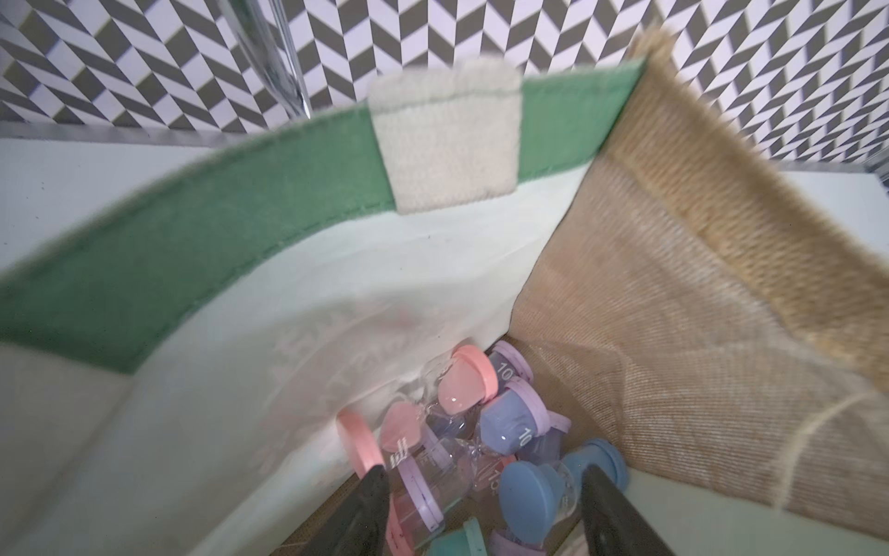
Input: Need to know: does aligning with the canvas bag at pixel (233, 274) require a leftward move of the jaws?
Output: yes
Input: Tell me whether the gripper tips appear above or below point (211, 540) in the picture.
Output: The gripper tips appear above point (211, 540) in the picture.
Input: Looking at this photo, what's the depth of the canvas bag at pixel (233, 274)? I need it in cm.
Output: I'd estimate 7.4 centimetres.
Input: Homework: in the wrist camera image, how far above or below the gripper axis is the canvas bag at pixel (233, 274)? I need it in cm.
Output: Approximately 5.8 centimetres up.
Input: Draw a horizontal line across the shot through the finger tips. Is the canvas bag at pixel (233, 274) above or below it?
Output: In the shot, the canvas bag at pixel (233, 274) is above the finger tips.
